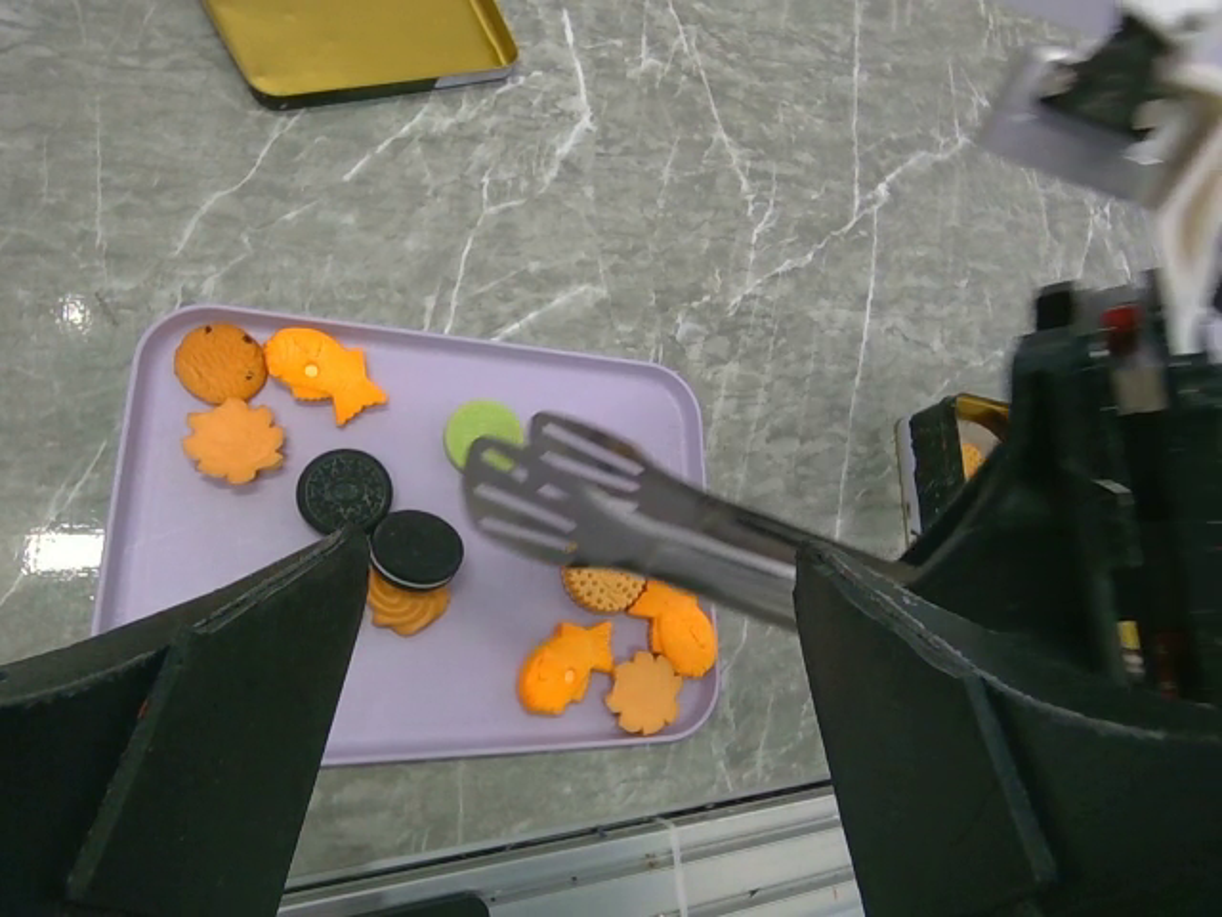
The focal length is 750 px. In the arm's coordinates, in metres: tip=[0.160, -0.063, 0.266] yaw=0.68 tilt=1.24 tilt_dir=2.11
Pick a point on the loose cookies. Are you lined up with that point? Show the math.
Loose cookies: pixel (568, 669)
Where the gripper would land, going straight down: (394, 649)
Gap right in the image: about 0.087 m
Gap up in the image: about -0.006 m
Image right, in the arm's axes = (cos(yaw), sin(yaw)) = (cos(0.68), sin(0.68)) = (0.778, 0.629)
Image up, in the arm's axes = (-sin(yaw), cos(yaw)) = (-0.629, 0.778)
Move = gap right * image right + gap up * image up = 0.087 * (0.778, 0.629) + (-0.006) * (-0.629, 0.778) = (0.071, 0.050) m
New position = tip + move = (0.160, -0.063) + (0.071, 0.050) = (0.231, -0.013) m
Distance to move = sqrt(0.071^2 + 0.050^2) = 0.087 m
Lined up (within 0.02 m)? 0.087 >= 0.02, so no
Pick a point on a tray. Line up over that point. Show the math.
Tray: pixel (556, 383)
Where the gripper would land, going straight down: (394, 649)
Gap right in the image: about 0.077 m
Gap up in the image: about 0.159 m
Image right, in the arm's axes = (cos(yaw), sin(yaw)) = (cos(0.68), sin(0.68)) = (0.778, 0.629)
Image up, in the arm's axes = (-sin(yaw), cos(yaw)) = (-0.629, 0.778)
Move = gap right * image right + gap up * image up = 0.077 * (0.778, 0.629) + 0.159 * (-0.629, 0.778) = (-0.040, 0.172) m
New position = tip + move = (0.160, -0.063) + (-0.040, 0.172) = (0.120, 0.109) m
Distance to move = sqrt((-0.040)^2 + 0.172^2) = 0.177 m
Already lined up (within 0.02 m)? 0.177 >= 0.02, so no
